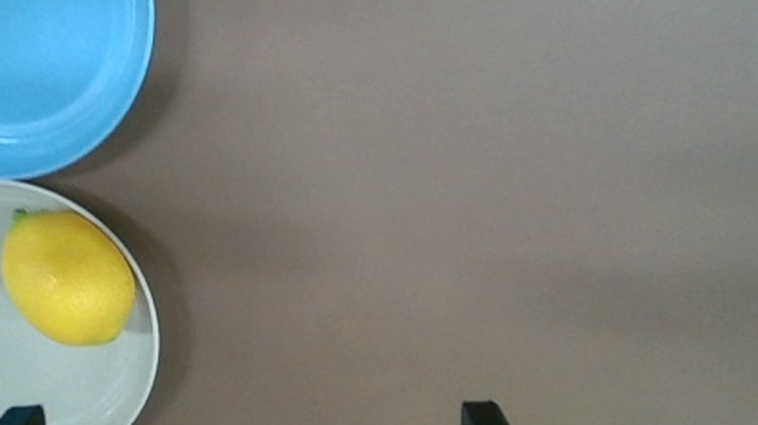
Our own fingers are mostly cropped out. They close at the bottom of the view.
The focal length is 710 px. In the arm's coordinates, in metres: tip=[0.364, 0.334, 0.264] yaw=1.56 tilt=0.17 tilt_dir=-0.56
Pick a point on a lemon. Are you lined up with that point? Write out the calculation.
Lemon: pixel (69, 280)
Where the gripper would land: (318, 148)
Gap right in the picture ≈ -0.130 m
Gap up in the picture ≈ -0.059 m
Picture right, in the arm's axes = (cos(yaw), sin(yaw)) = (cos(1.56), sin(1.56)) = (0.011, 1.000)
Picture up, in the arm's axes = (-sin(yaw), cos(yaw)) = (-1.000, 0.011)
Move = gap right * picture right + gap up * picture up = -0.130 * (0.011, 1.000) + (-0.059) * (-1.000, 0.011) = (0.058, -0.131) m
Target = tip + move = (0.364, 0.334) + (0.058, -0.131) = (0.422, 0.203) m
Distance to move = sqrt(0.058^2 + (-0.131)^2) = 0.143 m
Lined up (within 0.02 m)? 0.143 >= 0.02, so no
